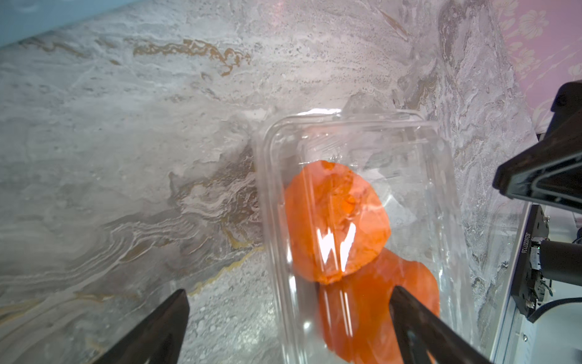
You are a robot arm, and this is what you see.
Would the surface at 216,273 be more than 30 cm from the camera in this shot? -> no
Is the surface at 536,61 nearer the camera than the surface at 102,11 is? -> no
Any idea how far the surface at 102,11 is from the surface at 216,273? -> about 15.2 cm
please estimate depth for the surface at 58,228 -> about 10.0 cm
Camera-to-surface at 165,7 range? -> about 12.7 cm
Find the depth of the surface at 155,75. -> about 12.3 cm
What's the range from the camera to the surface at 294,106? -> about 16.9 cm
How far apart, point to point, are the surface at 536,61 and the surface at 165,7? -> about 71.6 cm
